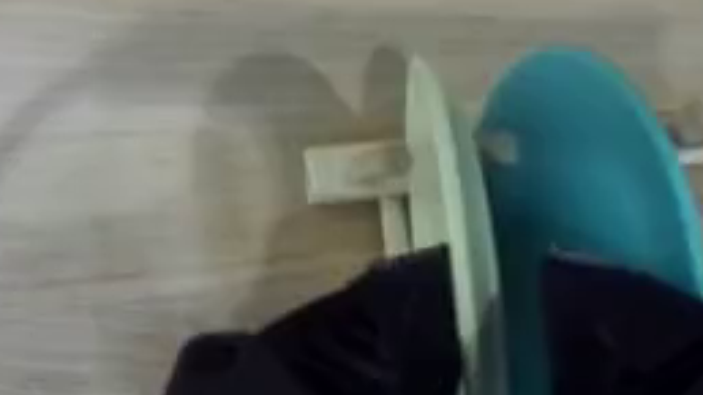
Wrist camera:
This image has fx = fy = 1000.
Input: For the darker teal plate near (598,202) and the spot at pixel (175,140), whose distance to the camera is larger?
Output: the spot at pixel (175,140)
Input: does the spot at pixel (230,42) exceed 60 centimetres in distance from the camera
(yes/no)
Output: no
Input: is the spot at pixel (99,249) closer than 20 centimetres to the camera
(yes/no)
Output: no
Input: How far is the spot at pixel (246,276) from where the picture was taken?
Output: about 29.3 centimetres
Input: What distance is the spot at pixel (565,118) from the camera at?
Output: about 22.7 centimetres
